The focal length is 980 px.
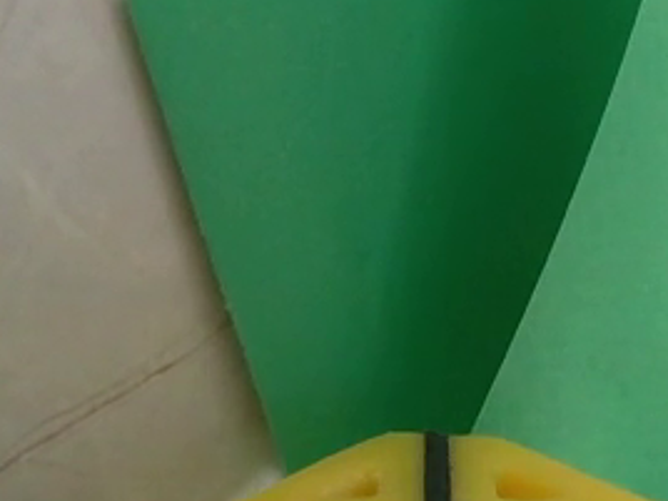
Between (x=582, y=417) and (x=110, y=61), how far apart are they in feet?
0.19

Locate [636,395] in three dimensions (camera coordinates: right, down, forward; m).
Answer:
(0.032, 0.015, 0.103)

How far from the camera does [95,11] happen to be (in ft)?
0.24

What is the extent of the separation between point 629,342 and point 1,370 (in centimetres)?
6.0

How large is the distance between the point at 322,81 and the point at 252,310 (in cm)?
2.2

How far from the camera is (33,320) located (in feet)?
0.26

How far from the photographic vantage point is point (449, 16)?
0.09 m

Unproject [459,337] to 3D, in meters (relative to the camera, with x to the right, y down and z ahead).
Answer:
(0.013, 0.009, 0.099)

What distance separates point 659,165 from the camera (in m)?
0.10

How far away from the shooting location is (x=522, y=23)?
0.09m

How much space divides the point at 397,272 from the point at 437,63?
0.02 m

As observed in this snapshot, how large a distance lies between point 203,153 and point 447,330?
0.105 feet

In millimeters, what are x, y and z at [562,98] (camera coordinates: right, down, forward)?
(23, -15, 95)

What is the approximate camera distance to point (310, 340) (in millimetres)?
95

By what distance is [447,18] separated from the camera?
0.302 feet

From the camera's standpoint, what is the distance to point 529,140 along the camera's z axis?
95 millimetres

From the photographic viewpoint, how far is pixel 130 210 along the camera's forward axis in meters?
0.08
